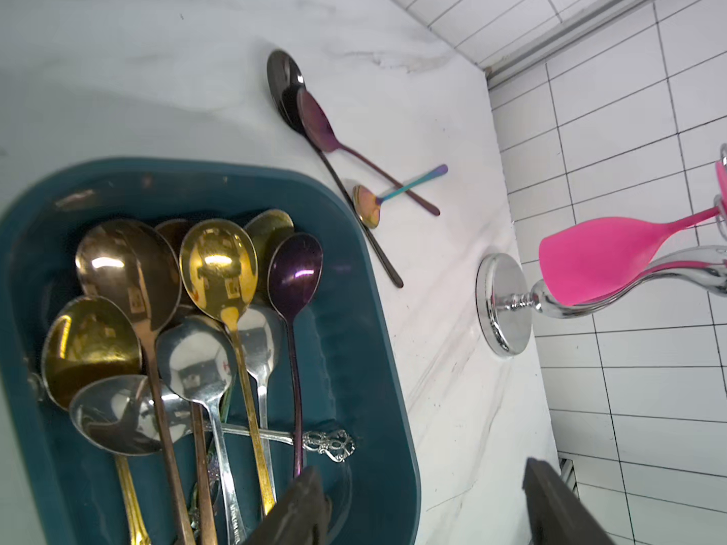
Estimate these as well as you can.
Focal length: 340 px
Q: Distance, pixel <329, 121> to the chrome rack seen at <504, 303>?
A: roughly 0.320 m
Q: What's the range from the camera to pixel <715, 54>?
A: Estimated at 0.404 m.
Q: Please tell me the depth of the chrome rack seen at <504, 303> as seen from the camera.
A: I'd say 0.463 m.
